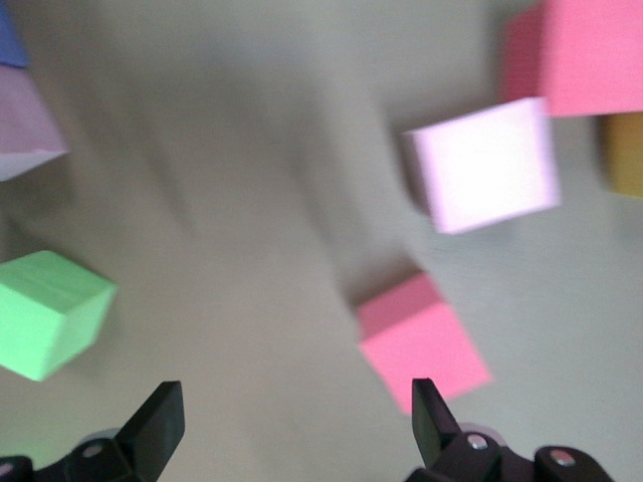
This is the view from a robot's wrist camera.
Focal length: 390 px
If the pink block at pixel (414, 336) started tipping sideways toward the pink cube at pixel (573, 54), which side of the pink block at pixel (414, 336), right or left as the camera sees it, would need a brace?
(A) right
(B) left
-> A
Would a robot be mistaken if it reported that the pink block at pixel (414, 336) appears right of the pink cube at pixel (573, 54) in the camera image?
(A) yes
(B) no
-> A
